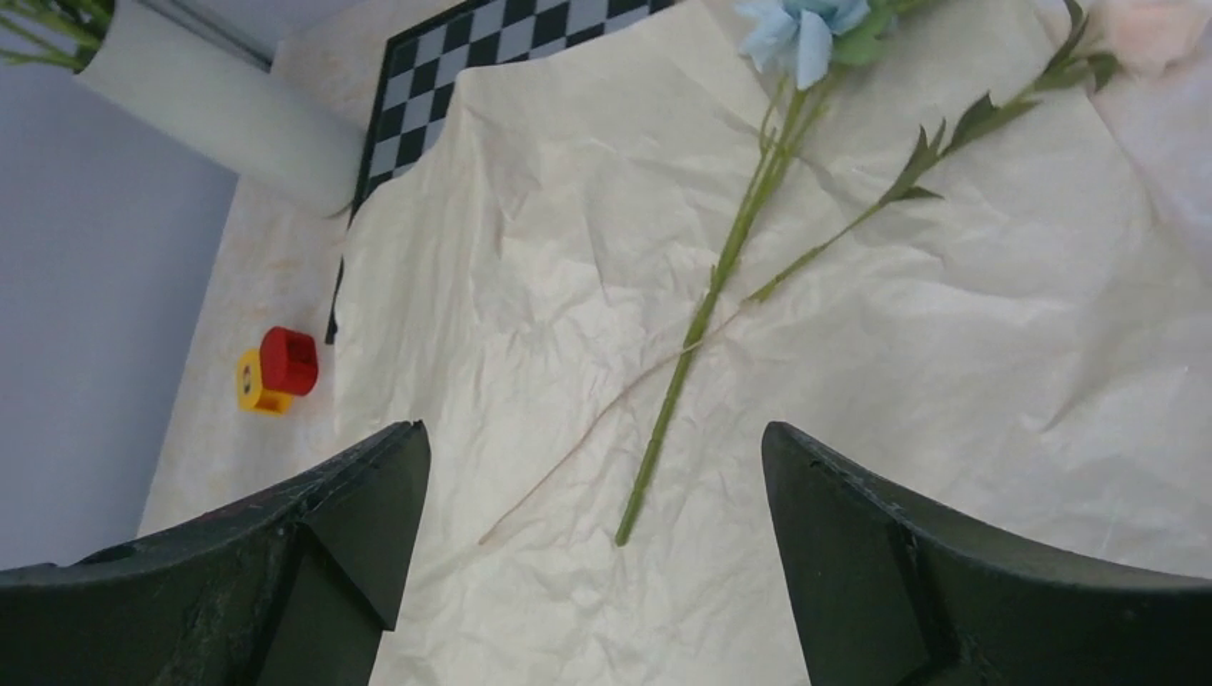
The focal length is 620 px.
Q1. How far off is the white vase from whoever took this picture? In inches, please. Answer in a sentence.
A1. I'd say 18.8 inches.

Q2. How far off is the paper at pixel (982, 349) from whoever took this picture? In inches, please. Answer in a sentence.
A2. I'd say 11.3 inches.

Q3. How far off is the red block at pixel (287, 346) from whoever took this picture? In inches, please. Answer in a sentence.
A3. I'd say 21.7 inches.

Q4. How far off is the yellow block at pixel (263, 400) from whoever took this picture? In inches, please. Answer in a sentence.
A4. I'd say 22.0 inches.

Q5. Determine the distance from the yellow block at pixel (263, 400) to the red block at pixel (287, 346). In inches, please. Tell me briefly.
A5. Looks like 2.2 inches.

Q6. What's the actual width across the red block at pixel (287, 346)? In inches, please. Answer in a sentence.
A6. It's about 1.9 inches across.

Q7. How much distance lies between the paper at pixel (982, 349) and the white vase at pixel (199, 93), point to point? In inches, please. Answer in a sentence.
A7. My estimate is 22.3 inches.

